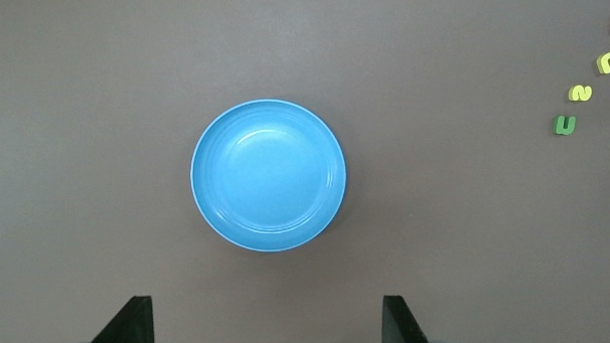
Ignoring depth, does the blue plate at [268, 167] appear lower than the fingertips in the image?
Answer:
No.
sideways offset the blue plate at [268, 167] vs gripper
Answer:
Left: 2.3 centimeters.
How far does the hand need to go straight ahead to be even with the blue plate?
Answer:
35.0 centimeters.
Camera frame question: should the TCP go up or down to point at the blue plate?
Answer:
Up.
